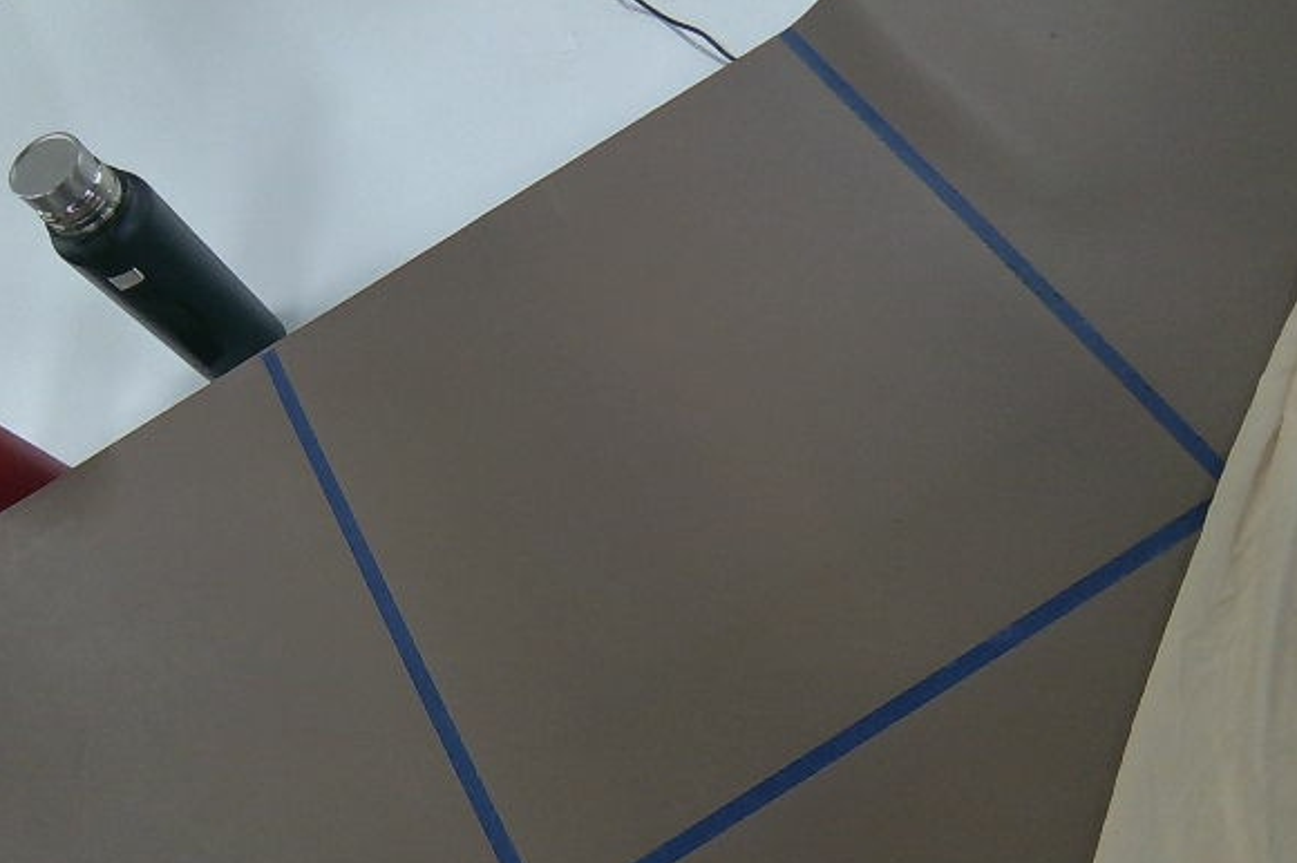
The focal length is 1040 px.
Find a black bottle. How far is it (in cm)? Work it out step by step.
Location: (108, 222)
Edge pixels: (103, 291), (178, 217)
Size in the image = sqrt((178 - 103)^2 + (291 - 217)^2) = 105 px
Real size ≈ 6.5 cm
Depth = focal length * real size / size in the image = 1040 * 6.5 / 105 = 64.4 cm
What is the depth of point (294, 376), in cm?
66.4
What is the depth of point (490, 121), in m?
0.850
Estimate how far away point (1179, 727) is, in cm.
47.3
